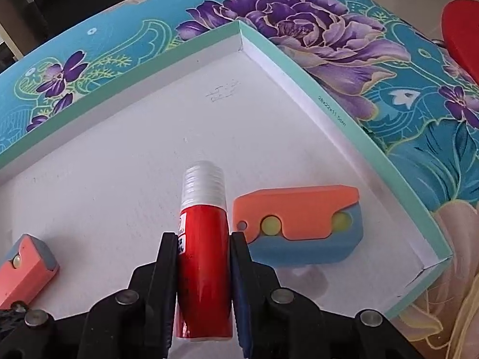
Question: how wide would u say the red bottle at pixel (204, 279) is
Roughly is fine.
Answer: The physical width of the red bottle at pixel (204, 279) comes out to 18 mm.

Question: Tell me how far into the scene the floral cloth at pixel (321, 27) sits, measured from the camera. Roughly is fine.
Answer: Measured from the camera, the floral cloth at pixel (321, 27) is 240 mm away.

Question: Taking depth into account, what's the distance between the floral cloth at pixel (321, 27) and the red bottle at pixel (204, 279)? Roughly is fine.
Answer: As the crow flies, the floral cloth at pixel (321, 27) to the red bottle at pixel (204, 279) is 250 mm.

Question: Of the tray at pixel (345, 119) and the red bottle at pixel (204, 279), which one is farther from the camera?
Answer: Comparing the tray at pixel (345, 119) and the red bottle at pixel (204, 279), the more distant object is the tray.

